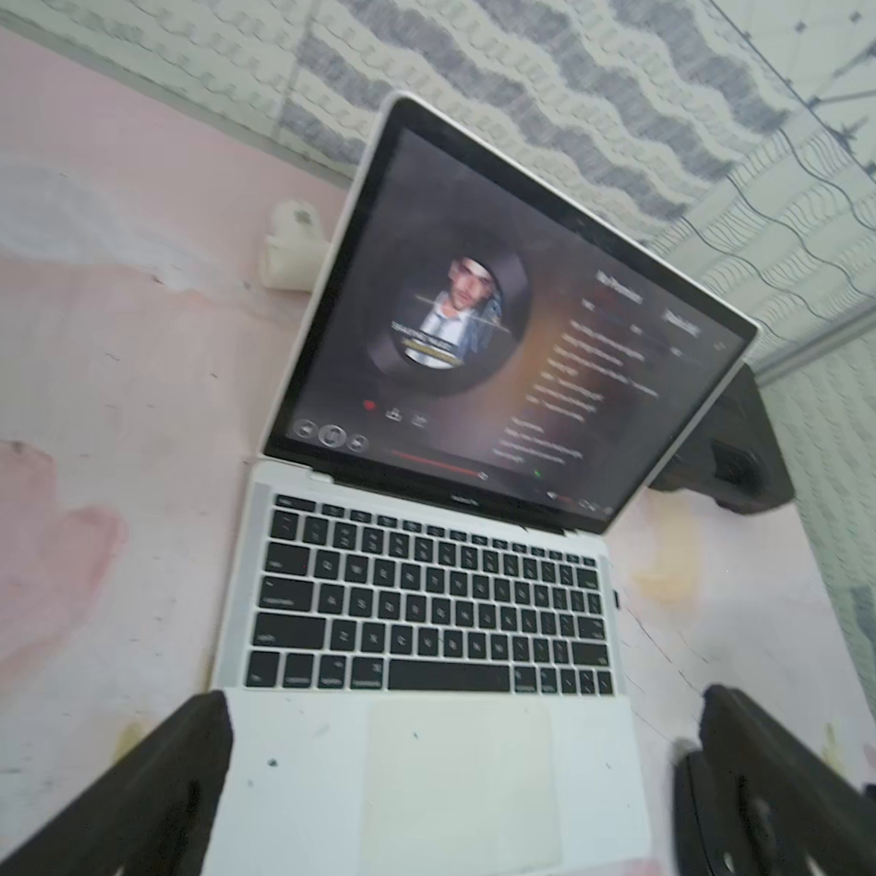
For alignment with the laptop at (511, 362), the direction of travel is right.
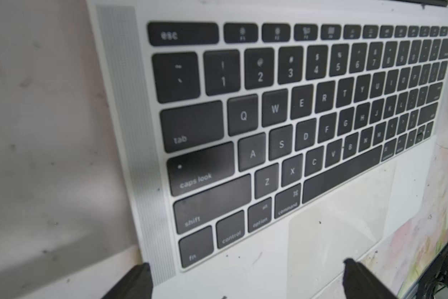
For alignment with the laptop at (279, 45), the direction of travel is right.
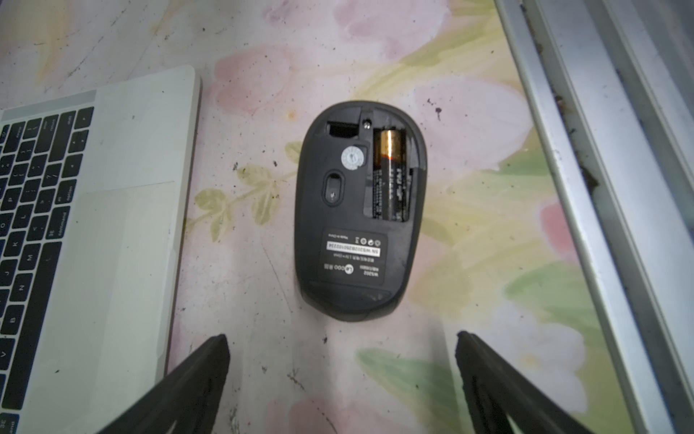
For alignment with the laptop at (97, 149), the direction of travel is left.
